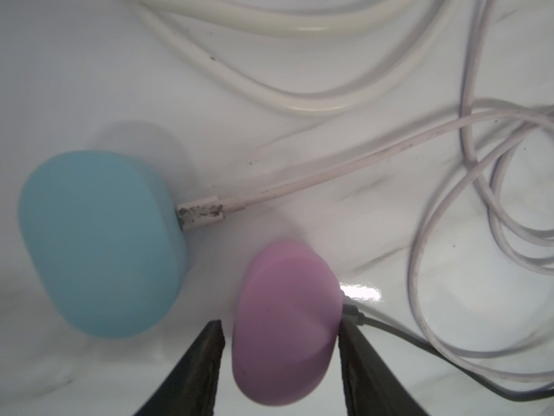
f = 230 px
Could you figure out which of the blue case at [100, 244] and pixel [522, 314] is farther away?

pixel [522, 314]

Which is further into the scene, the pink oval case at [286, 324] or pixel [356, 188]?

pixel [356, 188]

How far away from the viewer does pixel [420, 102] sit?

4.1 inches

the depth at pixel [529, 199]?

4.8 inches

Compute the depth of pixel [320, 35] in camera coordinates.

3.6 inches

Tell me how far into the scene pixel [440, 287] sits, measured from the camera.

4.9 inches

